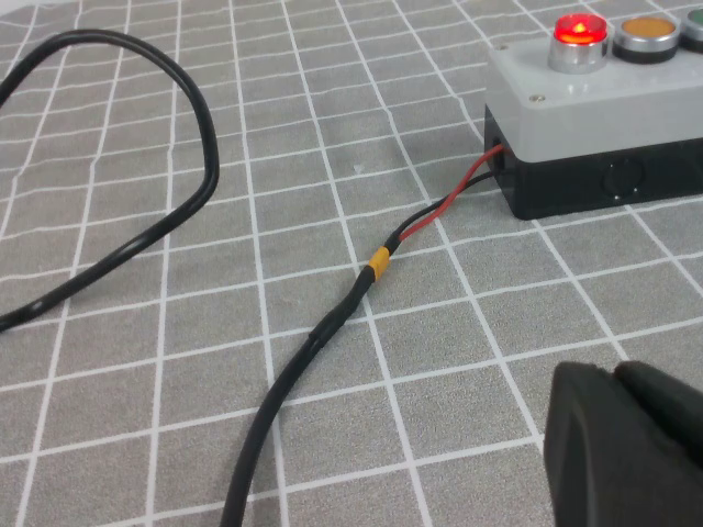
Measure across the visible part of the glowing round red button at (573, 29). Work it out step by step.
Actual span ≈ 2.3 cm
Opposite edges: (555, 29), (606, 29)
Span in pixels = 606 - 555 = 51 px
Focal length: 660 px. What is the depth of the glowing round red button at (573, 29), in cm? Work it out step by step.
Depth = focal length · actual span / span in pixels = 660 · 2.3 / 51 = 29.8 cm
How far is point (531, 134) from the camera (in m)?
0.31
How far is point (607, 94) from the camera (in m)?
0.31
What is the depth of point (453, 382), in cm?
27.5
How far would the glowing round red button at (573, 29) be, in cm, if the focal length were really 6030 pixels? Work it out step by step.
Depth = focal length · actual span / span in pixels = 6030 · 2.3 / 51 = 271.9 cm
